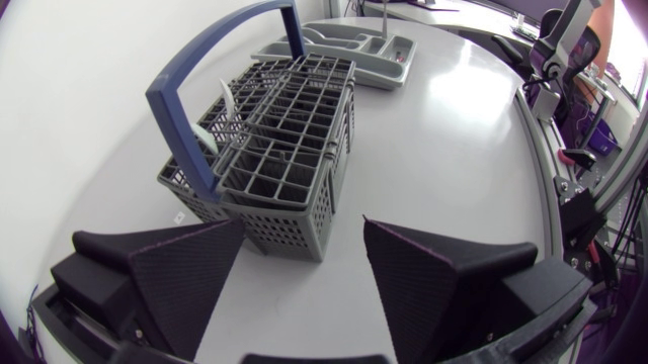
Input: How far is pixel column 460, row 200 from me, looking through this camera (inches)?
Output: Its depth is about 9.9in.
Input: Which has more distance from the camera: pixel column 443, row 68 or pixel column 356, row 311?
Output: It would be pixel column 443, row 68.
Input: How far away from the viewer does pixel column 381, row 128 sit (inches)?
Output: Pixel column 381, row 128 sits about 13.9in away.
Input: What distance is pixel column 311, row 246 from the camera at (inches)?
Output: 7.3in from the camera.
Input: What's the depth of pixel column 374, row 319 in this frame (inches)?
Output: Pixel column 374, row 319 sits about 7.2in away.
